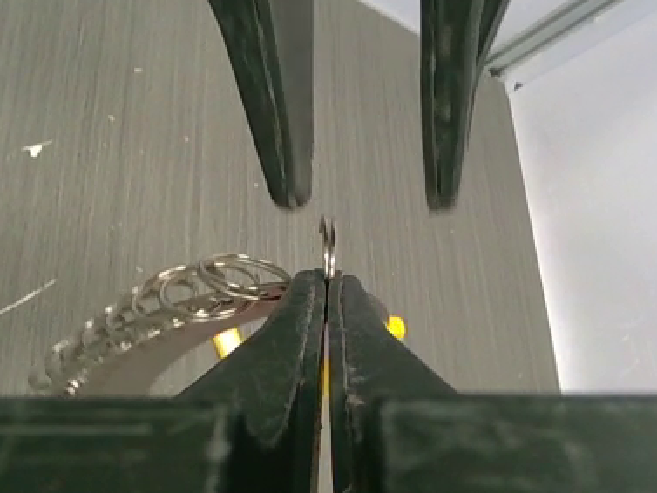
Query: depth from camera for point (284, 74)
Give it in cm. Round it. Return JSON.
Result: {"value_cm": 12}
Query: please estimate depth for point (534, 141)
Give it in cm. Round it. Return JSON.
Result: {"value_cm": 92}
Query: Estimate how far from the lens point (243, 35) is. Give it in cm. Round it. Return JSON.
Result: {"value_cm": 12}
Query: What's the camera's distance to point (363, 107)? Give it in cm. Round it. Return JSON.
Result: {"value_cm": 73}
